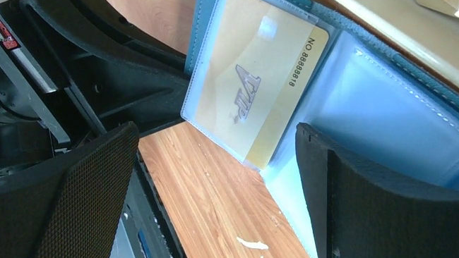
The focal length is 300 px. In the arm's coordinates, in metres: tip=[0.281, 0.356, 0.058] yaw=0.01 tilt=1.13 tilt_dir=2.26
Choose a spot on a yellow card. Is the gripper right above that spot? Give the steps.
Yellow card: pixel (255, 79)
Spot straight below the gripper: (254, 123)
Gap right in the image ~ 0.005 m
Gap up in the image ~ 0.025 m
Image right, in the arm's axes = (cos(yaw), sin(yaw)) = (cos(0.01), sin(0.01)) = (1.000, 0.010)
Image up, in the arm's axes = (-sin(yaw), cos(yaw)) = (-0.010, 1.000)
Move = gap right * image right + gap up * image up = 0.005 * (1.000, 0.010) + 0.025 * (-0.010, 1.000) = (0.005, 0.025) m
Target = tip + move = (0.281, 0.356) + (0.005, 0.025) = (0.286, 0.381) m
Length of the move = sqrt(0.005**2 + 0.025**2) = 0.025 m
Lined up (within 0.02 m)? 0.025 >= 0.02, so no
